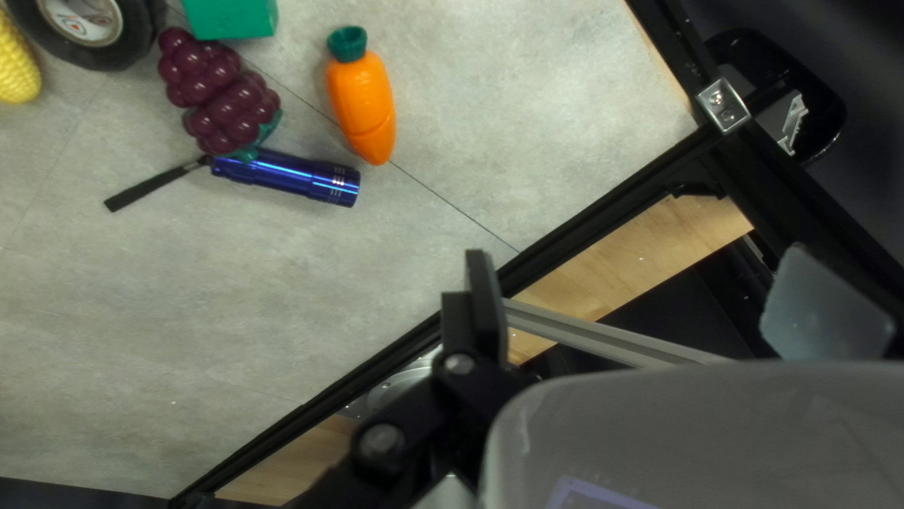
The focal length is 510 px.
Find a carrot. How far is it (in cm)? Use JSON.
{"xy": [363, 102], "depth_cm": 27.1}
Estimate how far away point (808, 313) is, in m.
0.14
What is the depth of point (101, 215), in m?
0.34
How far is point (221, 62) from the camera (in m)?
0.25
